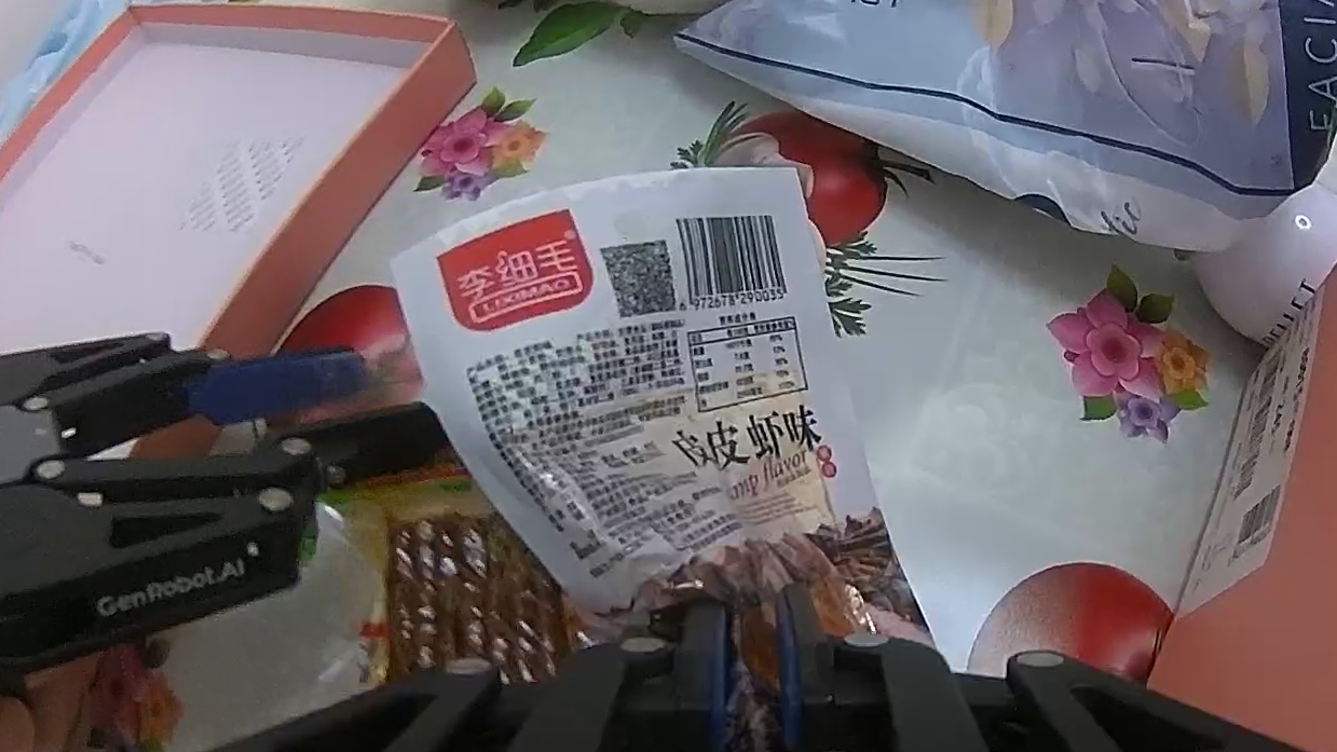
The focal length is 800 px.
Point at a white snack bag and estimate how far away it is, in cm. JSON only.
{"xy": [645, 387], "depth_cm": 15.2}
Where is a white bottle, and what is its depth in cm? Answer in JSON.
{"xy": [1271, 269], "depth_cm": 20.7}
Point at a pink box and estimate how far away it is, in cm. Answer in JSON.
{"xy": [1304, 495], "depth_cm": 14.5}
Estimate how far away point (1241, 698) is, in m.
0.129
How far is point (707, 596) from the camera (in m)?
0.138
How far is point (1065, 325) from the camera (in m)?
0.245
